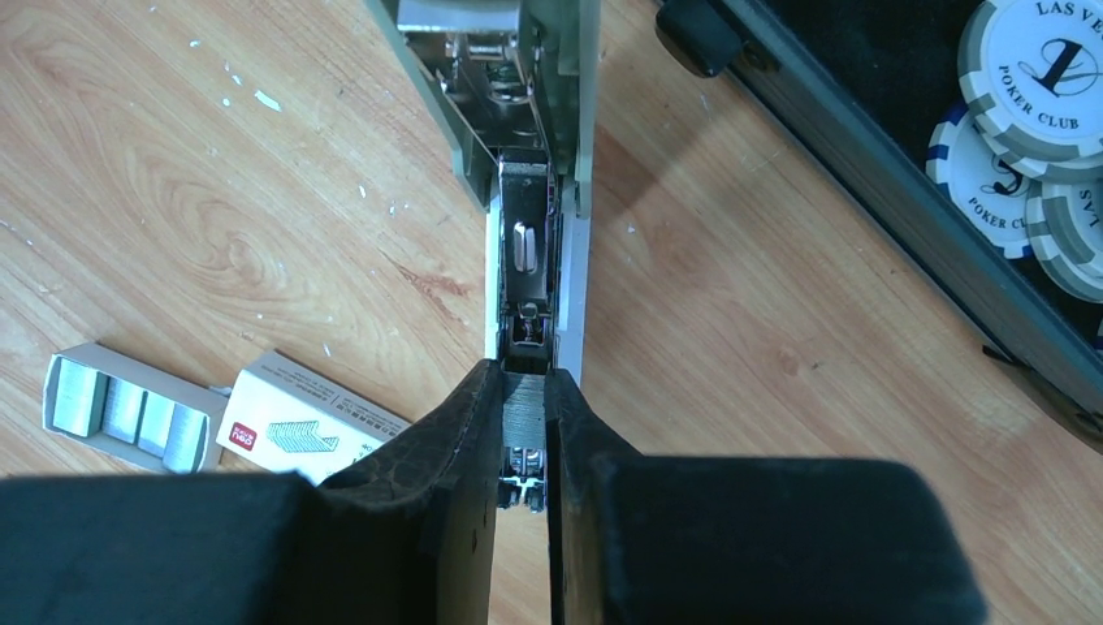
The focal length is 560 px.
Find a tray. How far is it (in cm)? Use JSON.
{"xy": [124, 410], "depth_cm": 19.0}
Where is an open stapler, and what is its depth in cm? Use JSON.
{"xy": [527, 248], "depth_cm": 13.0}
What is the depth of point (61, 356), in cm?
17.9
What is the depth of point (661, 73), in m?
0.155
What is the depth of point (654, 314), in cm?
17.2
